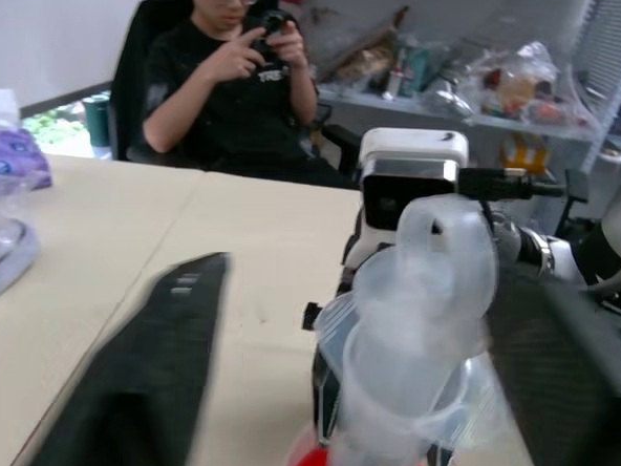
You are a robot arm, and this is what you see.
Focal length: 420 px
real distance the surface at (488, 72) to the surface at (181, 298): 1.542 m
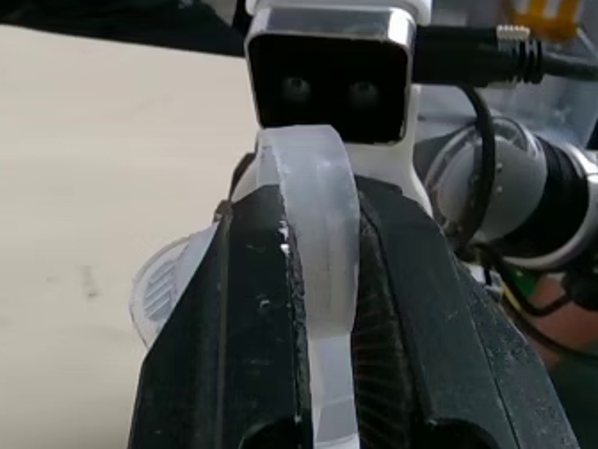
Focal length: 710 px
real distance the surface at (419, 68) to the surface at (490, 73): 0.017 m
